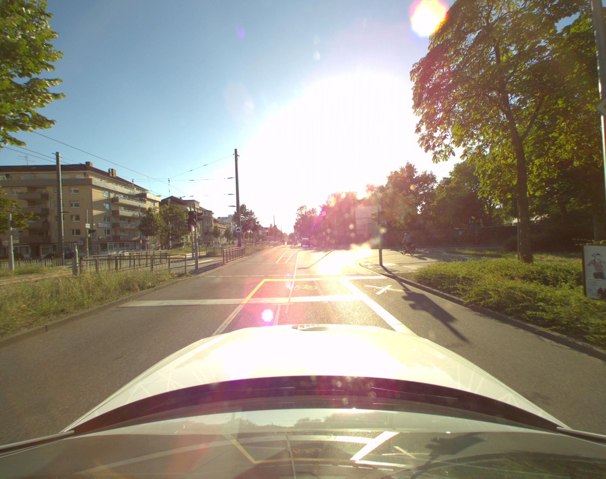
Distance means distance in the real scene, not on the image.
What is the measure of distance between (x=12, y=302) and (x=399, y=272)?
11593mm

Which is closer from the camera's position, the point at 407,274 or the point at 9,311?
the point at 9,311

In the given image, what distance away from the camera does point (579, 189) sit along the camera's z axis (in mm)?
13340

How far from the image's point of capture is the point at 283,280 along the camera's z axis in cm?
877

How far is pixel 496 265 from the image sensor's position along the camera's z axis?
23.4 feet

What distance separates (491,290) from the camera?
15.8 feet

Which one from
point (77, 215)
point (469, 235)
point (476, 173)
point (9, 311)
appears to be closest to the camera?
point (9, 311)

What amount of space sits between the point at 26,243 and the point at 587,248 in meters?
69.8

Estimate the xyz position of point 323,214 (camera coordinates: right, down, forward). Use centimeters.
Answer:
(543, -750, 7388)

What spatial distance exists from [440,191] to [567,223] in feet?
144

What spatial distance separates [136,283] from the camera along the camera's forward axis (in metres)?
7.29

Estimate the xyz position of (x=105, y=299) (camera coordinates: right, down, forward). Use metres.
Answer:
(-5.23, 1.56, 5.88)

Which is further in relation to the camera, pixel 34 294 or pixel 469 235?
pixel 469 235

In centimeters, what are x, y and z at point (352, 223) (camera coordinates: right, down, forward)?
(1385, -441, 6860)

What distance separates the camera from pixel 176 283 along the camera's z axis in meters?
8.24

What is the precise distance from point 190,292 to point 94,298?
2103mm

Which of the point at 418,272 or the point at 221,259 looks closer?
the point at 418,272

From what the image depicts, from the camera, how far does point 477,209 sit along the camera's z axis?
3067 cm

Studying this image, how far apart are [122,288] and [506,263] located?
1183cm

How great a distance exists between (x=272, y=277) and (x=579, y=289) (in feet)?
27.2

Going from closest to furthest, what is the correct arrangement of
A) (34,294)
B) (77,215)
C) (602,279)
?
(602,279), (34,294), (77,215)

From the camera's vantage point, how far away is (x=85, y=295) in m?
5.72

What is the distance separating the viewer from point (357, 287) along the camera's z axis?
734cm
